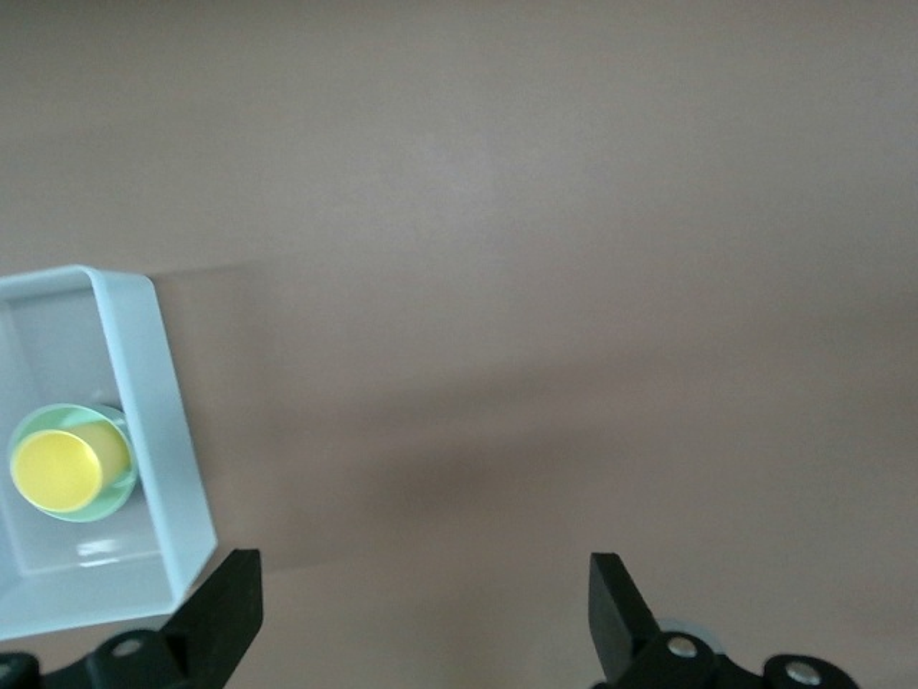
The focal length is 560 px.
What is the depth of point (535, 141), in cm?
53.8
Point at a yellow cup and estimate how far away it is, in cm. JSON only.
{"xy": [59, 467], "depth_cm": 51.3}
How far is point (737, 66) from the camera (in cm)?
52.5
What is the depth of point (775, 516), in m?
0.612
